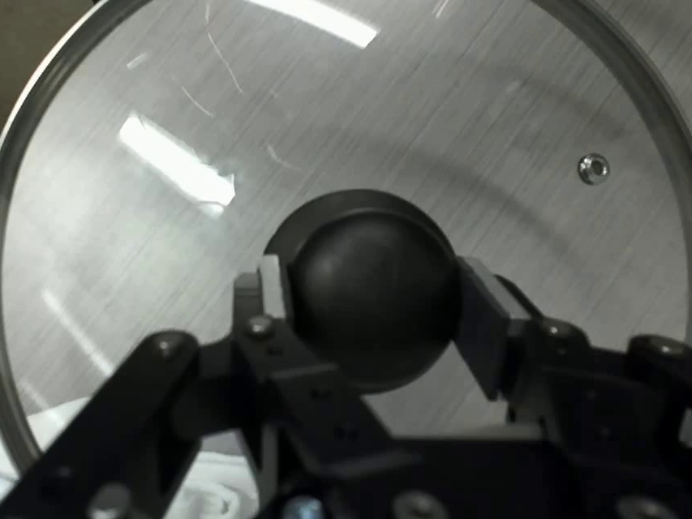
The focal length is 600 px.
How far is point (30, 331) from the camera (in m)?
0.248
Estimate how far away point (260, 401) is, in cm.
10.8
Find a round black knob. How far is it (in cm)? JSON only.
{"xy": [358, 244], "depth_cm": 15.3}
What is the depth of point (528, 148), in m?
0.252
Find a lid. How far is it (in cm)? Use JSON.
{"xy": [311, 66], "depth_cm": 26.0}
